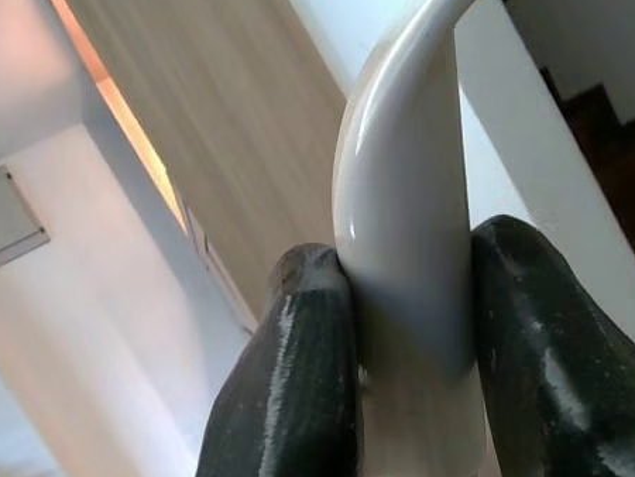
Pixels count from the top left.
the spot at pixel x=129, y=81 depth estimate (centimetres) = 127
the spot at pixel x=411, y=319 depth estimate (centimetres) = 8
the spot at pixel x=518, y=117 depth estimate (centimetres) = 88
the spot at pixel x=457, y=322 depth estimate (centimetres) = 8
the spot at pixel x=431, y=472 depth estimate (centimetres) = 10
the spot at pixel x=443, y=393 depth estimate (centimetres) = 9
the spot at pixel x=534, y=155 distance from lens (centimetres) = 88
